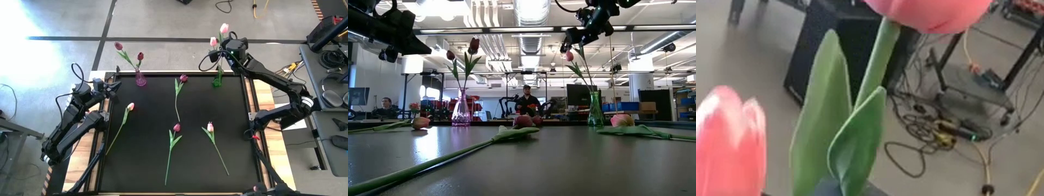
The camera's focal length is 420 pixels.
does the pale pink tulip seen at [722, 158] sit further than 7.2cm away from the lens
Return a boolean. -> true
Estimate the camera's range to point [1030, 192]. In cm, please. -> about 240cm
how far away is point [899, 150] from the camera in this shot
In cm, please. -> about 229cm
